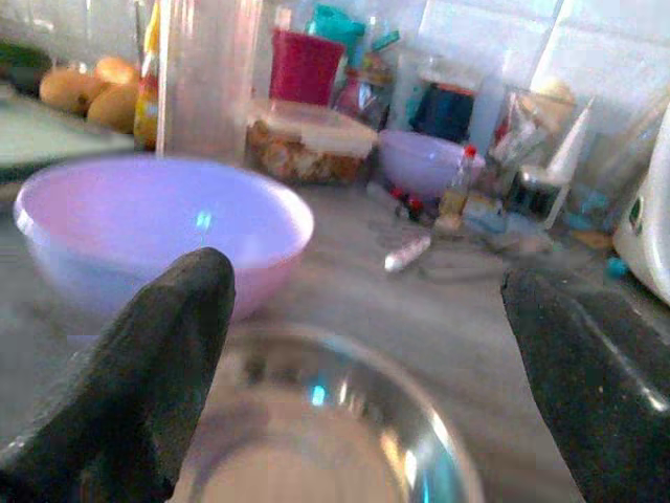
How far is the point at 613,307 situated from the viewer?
0.235ft

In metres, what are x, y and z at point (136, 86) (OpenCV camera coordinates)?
(-0.240, -0.193, 0.509)

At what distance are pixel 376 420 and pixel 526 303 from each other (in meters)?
0.13

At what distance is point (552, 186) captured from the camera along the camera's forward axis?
53.2cm

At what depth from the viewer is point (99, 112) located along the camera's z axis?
486 millimetres

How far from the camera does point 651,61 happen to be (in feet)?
1.85

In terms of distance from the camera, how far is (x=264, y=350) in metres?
0.21

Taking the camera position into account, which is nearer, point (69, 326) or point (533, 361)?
point (533, 361)

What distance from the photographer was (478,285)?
0.37 metres

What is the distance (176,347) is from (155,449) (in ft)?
0.05

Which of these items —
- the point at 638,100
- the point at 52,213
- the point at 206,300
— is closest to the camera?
the point at 206,300

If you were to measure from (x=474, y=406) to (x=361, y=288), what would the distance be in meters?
0.12

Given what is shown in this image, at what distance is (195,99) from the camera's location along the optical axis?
1.234 feet

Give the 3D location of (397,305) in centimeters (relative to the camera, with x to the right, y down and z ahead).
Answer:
(4.5, 4.2, 31.0)

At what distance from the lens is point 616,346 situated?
64mm

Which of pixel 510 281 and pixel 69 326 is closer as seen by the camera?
pixel 510 281

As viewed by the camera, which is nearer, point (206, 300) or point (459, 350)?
point (206, 300)

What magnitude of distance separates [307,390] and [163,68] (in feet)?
0.98

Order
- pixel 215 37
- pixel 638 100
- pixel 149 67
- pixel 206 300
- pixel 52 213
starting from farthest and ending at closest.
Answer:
1. pixel 638 100
2. pixel 149 67
3. pixel 215 37
4. pixel 52 213
5. pixel 206 300

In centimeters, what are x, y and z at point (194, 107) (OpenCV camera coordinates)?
(-12.7, -12.5, 37.9)

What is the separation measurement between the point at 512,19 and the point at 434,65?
0.12m

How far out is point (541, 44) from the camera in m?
0.62

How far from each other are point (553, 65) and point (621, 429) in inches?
26.92
